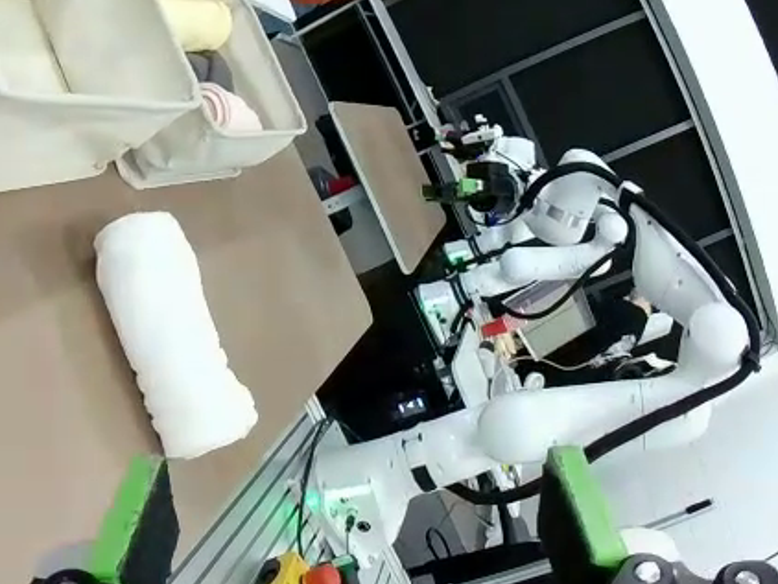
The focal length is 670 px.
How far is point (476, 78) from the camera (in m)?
4.03
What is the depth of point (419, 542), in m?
2.22
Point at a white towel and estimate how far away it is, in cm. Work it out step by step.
Pixel: (174, 330)
Endpoints: (124, 216), (217, 448)
Size in the image = √((217 - 124)² + (448 - 216)²) = 250 px
Physical size ≈ 20.2 cm
Distance from the camera = focal length · physical size / size in the image = 670 · 20.2 / 250 = 54.1 cm
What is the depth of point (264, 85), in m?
0.85
